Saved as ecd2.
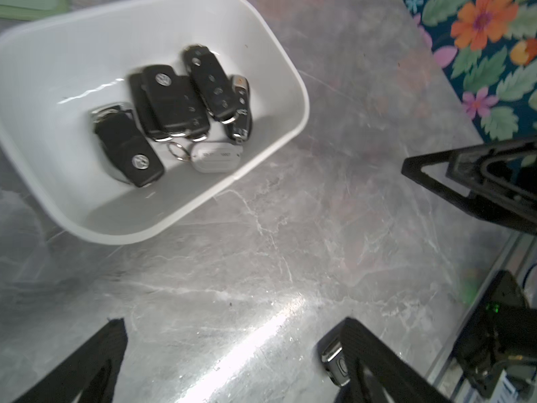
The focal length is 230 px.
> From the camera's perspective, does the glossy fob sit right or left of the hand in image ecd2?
left
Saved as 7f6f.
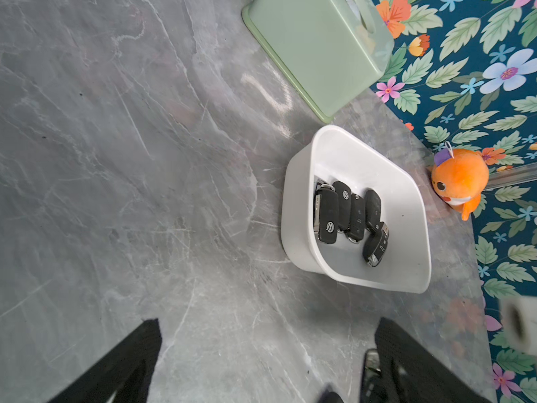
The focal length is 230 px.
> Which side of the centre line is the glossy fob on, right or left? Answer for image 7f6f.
right
